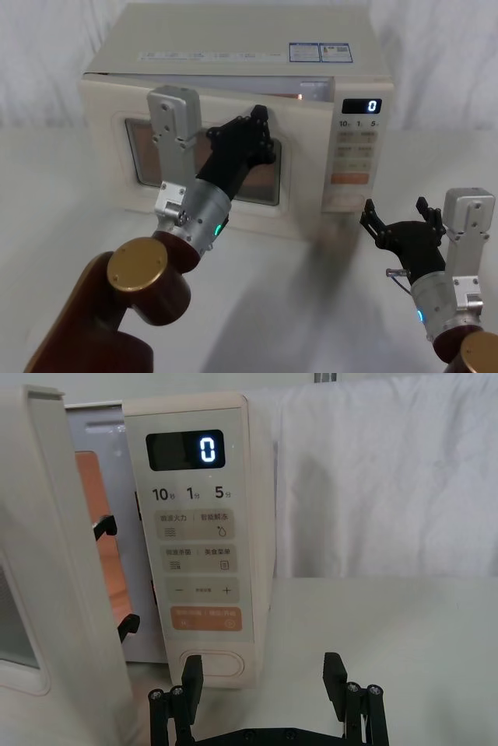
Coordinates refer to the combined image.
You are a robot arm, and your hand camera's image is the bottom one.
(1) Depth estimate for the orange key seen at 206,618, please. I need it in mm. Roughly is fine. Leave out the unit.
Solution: 252
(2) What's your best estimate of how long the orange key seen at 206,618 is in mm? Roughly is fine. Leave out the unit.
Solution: 59
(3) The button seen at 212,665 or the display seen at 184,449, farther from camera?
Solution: button
